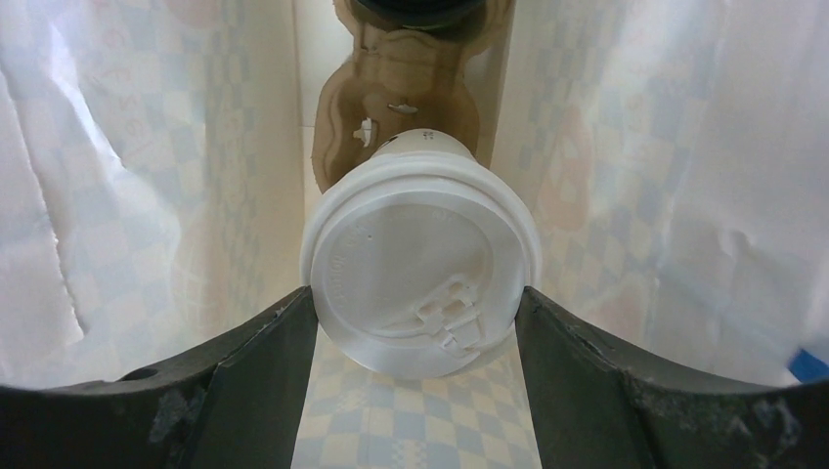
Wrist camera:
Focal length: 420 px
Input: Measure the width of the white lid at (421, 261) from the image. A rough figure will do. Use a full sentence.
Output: The real-world width of the white lid at (421, 261) is close to 80 mm.
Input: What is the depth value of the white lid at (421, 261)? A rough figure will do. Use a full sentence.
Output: From the viewpoint of this photo, the white lid at (421, 261) is 141 mm away.
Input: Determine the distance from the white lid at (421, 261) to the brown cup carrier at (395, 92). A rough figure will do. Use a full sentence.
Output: distance from the white lid at (421, 261) to the brown cup carrier at (395, 92) is roughly 152 mm
